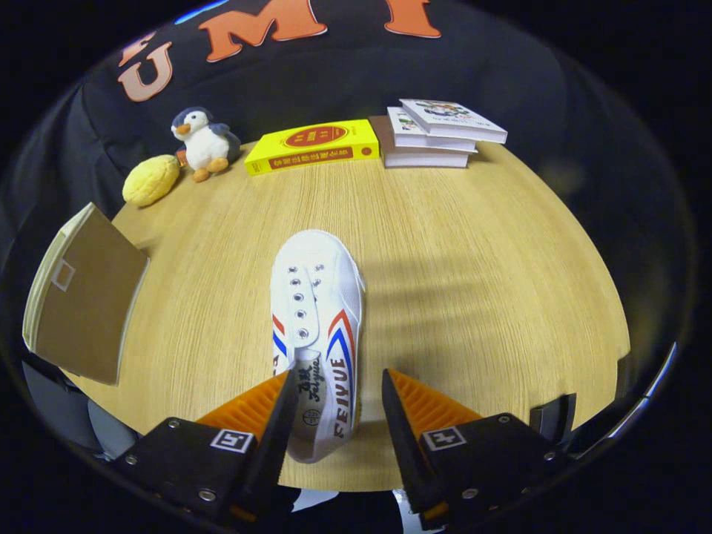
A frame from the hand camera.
> Depth-wise, the round wooden table located at [463, 297] or the yellow book located at [311, 146]: which comes first?
the round wooden table
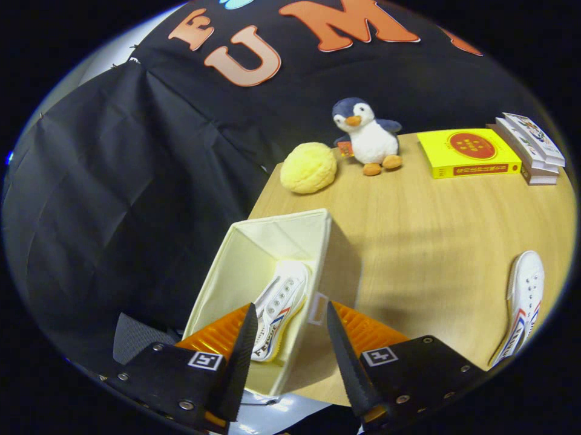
> Depth-wise, the spot at [261, 99] or the spot at [253, 222]: which comes first?
the spot at [253, 222]
